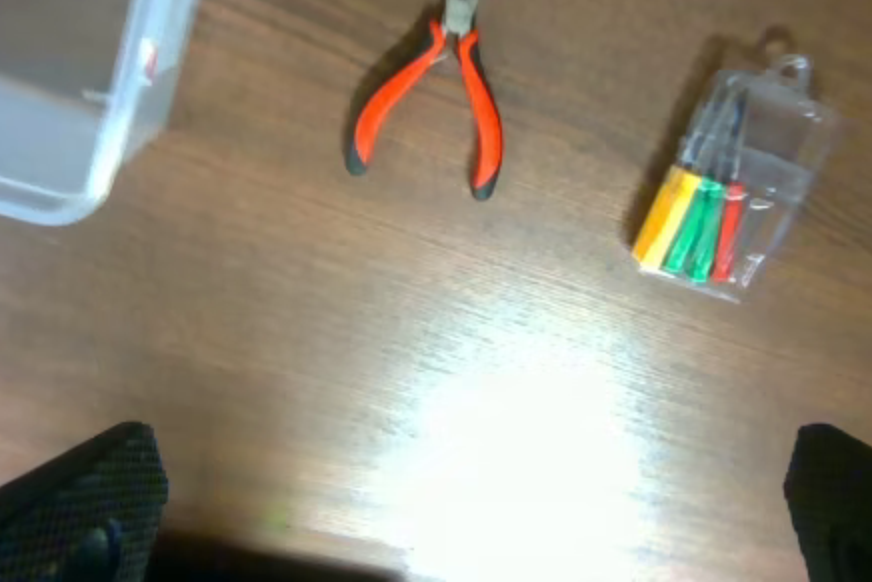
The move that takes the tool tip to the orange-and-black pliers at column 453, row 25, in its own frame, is 1.0 cm left, 2.9 cm up and 23.8 cm forward.
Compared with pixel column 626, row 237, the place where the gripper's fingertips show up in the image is lower.
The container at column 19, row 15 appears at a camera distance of 28.7 cm.
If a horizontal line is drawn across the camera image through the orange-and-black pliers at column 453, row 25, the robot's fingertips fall below it.
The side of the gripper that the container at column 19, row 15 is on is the left.
